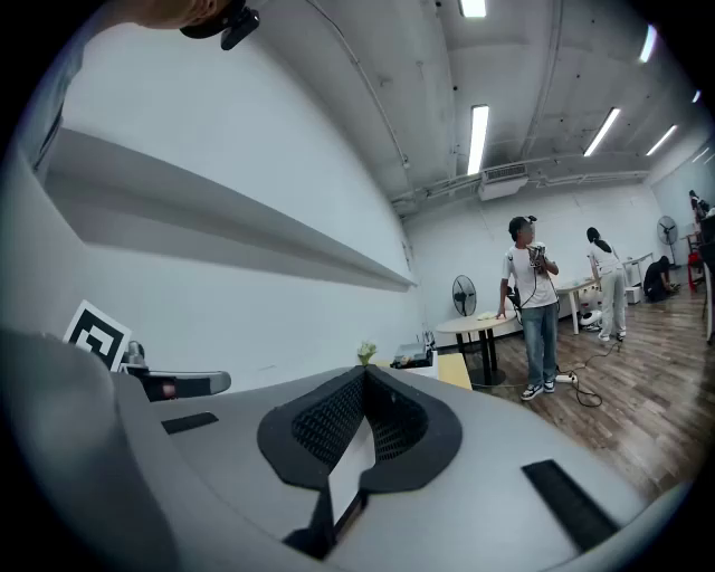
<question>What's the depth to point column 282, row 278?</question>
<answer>About 63.2 cm</answer>
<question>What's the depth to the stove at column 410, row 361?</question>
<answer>About 74.6 cm</answer>
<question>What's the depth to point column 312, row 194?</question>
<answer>About 67.1 cm</answer>
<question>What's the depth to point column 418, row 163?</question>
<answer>About 227.4 cm</answer>
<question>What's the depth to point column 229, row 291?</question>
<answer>About 43.4 cm</answer>
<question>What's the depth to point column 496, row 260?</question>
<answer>About 275.4 cm</answer>
